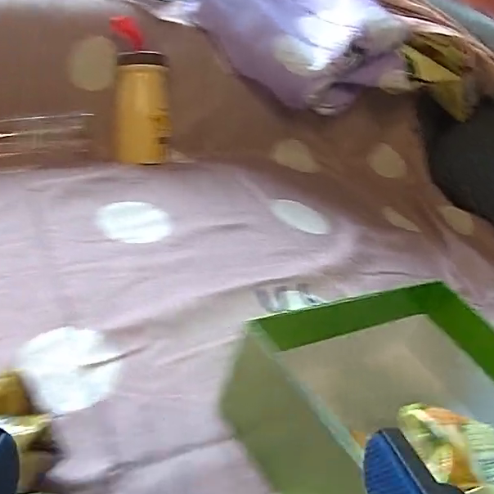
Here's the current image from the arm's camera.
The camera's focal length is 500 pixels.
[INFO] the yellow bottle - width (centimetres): 6.1
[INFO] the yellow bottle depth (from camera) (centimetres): 54.1
